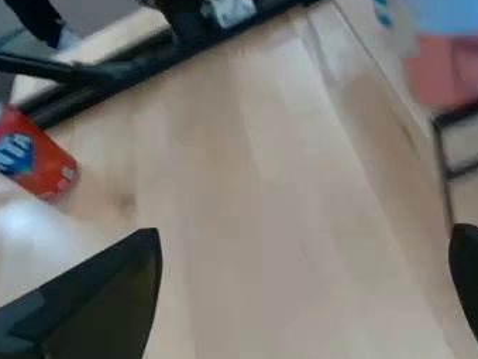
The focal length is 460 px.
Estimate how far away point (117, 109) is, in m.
0.621
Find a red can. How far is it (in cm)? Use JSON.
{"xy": [10, 143], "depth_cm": 48.5}
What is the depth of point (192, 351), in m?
0.380
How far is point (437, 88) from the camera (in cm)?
22.0
